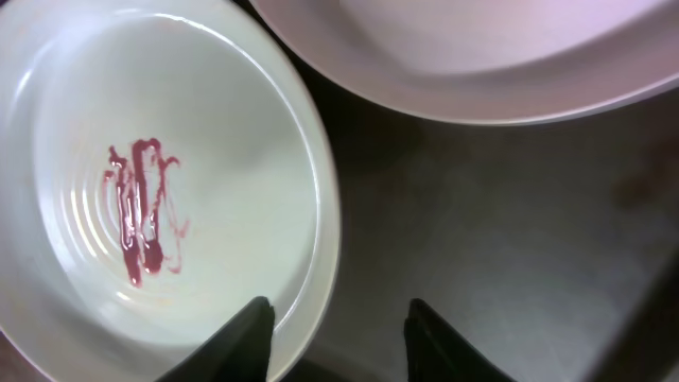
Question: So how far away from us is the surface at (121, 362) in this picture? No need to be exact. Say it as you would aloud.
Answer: one hundred seventy-six millimetres

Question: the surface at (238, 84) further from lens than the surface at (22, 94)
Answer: no

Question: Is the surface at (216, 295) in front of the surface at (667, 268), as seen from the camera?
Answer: no

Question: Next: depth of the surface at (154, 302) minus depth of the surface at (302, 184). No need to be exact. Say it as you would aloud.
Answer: thirty-two millimetres

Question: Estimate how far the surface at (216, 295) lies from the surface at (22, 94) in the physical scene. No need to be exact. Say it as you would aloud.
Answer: one hundred thirty-nine millimetres

